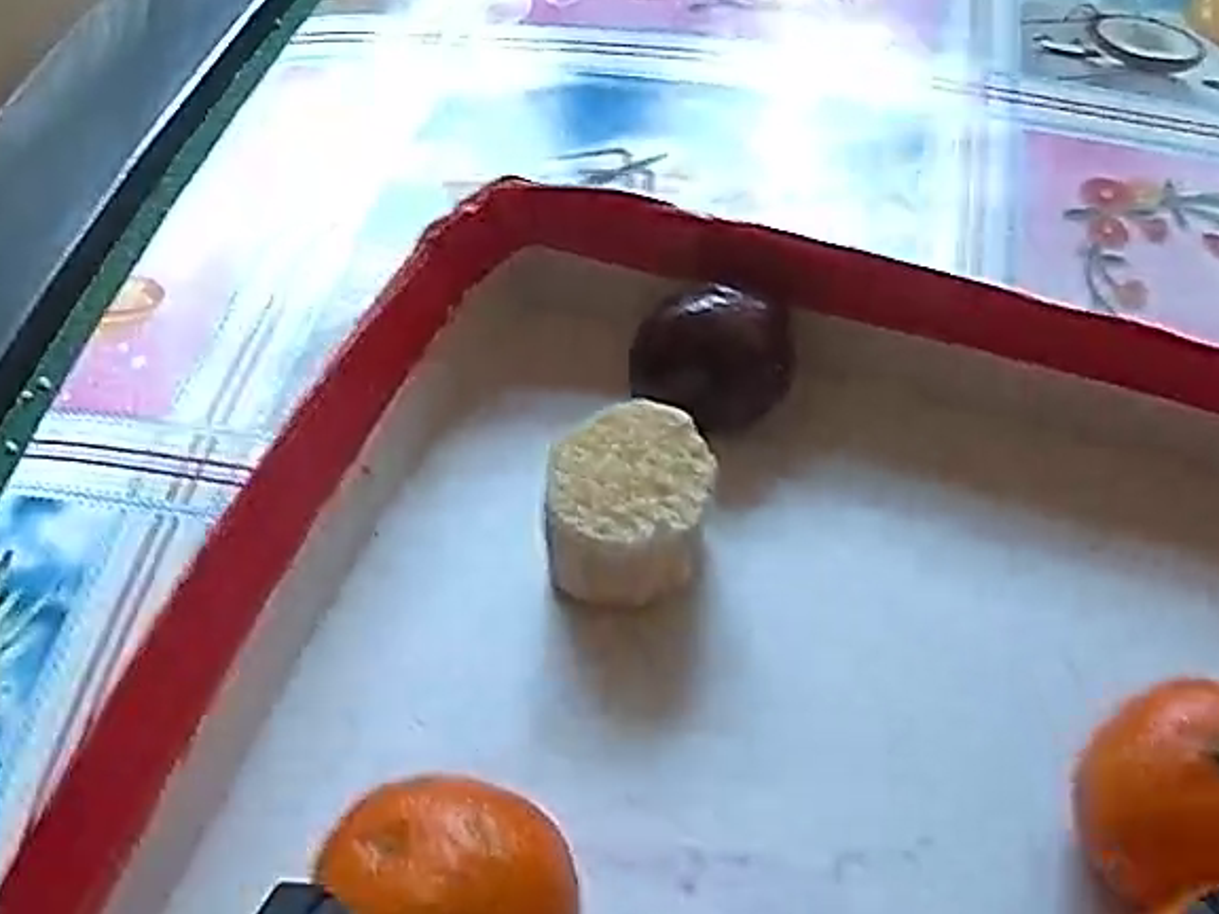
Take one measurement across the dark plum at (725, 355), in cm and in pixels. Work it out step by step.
True size ≈ 2.7 cm
Edge pixels: (648, 311), (788, 391)
Apparent size = √((788 − 648)² + (391 − 311)²) = 161 px
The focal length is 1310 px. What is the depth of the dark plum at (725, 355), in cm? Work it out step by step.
Distance from the camera = focal length × true size ÷ apparent size = 1310 × 2.7 ÷ 161 = 22.0 cm
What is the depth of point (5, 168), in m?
0.270
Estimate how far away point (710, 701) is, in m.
0.197
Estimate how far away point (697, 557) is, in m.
0.202
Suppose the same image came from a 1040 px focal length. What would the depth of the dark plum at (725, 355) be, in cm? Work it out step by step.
Distance from the camera = focal length × true size ÷ apparent size = 1040 × 2.7 ÷ 161 = 17.4 cm
